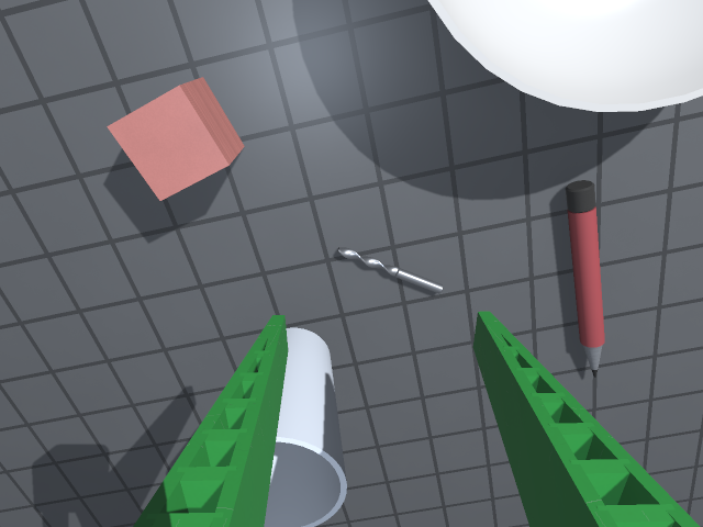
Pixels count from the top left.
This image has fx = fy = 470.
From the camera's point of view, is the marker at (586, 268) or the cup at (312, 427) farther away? The marker
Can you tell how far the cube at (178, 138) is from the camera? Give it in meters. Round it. 0.21 meters
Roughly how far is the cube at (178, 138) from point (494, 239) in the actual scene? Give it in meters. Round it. 0.18 meters
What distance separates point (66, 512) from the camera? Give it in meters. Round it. 0.38 meters
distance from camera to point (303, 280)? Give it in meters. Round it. 0.29 meters
